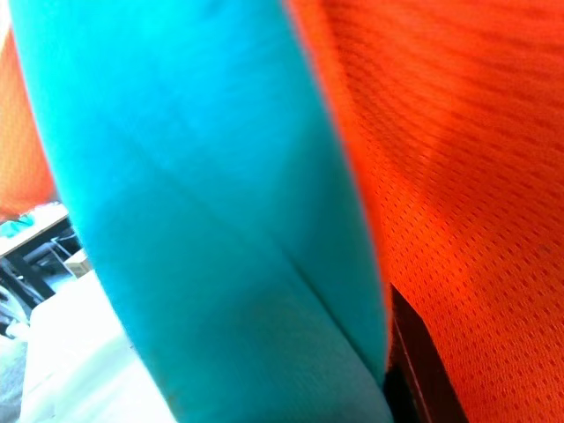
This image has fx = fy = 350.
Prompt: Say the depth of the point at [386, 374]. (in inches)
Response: 2.4

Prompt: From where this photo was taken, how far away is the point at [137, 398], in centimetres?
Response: 31.3

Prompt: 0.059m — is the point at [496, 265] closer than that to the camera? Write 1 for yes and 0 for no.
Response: 0

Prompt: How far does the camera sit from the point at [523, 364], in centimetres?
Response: 8.4

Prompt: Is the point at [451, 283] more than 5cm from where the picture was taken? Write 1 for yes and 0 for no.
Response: 1

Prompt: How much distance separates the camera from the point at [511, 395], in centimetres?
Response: 8.8

